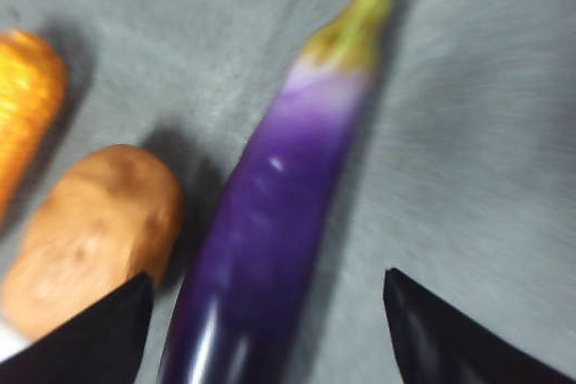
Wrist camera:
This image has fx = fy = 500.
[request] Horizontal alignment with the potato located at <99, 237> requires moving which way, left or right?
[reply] Left
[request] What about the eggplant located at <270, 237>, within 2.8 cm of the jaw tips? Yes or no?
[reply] No
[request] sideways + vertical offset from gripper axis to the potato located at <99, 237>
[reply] Left by 66 mm / down by 22 mm
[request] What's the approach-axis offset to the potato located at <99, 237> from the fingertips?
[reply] Approximately 66 mm
